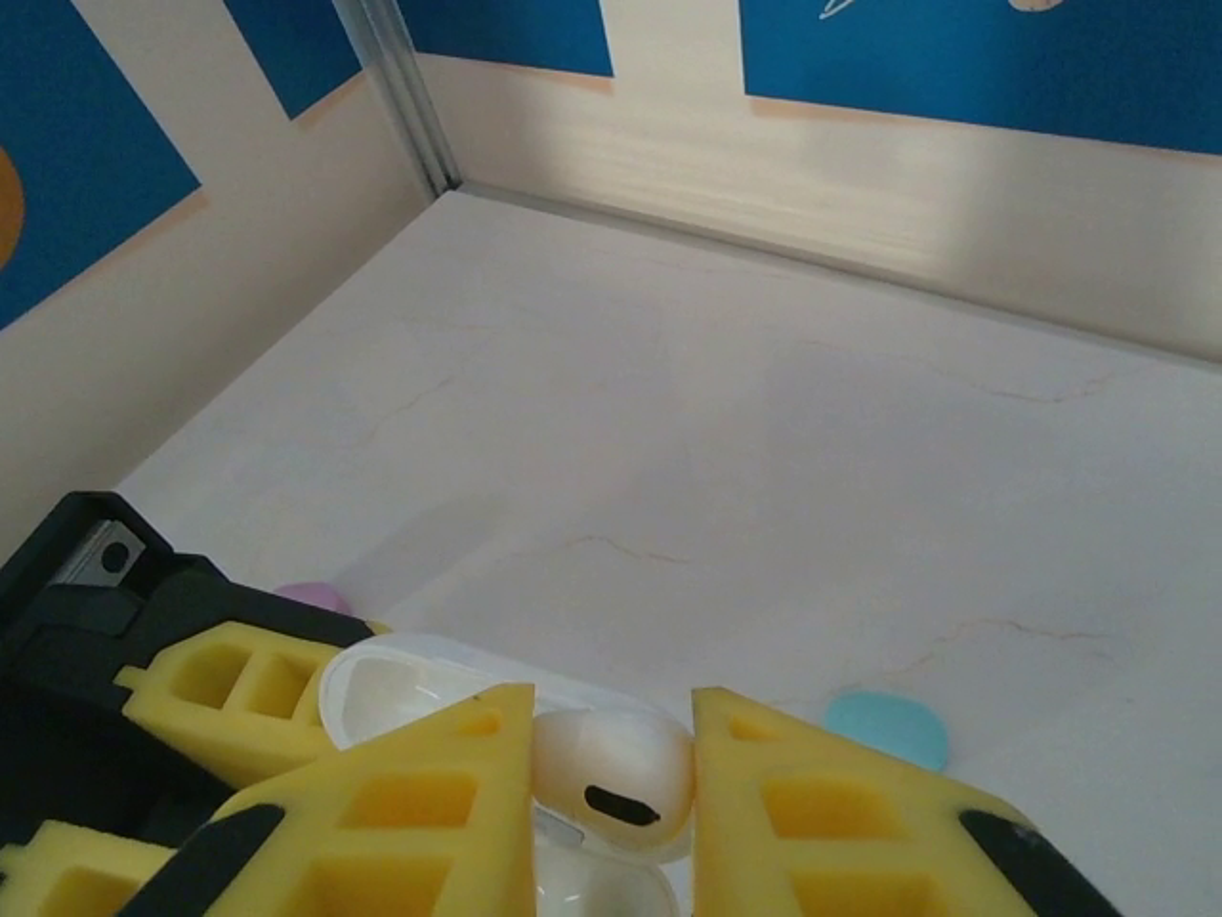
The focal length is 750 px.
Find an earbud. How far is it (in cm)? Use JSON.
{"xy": [613, 768], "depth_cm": 9.3}
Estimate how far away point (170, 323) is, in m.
0.685
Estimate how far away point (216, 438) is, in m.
0.646
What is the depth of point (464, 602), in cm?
49.3
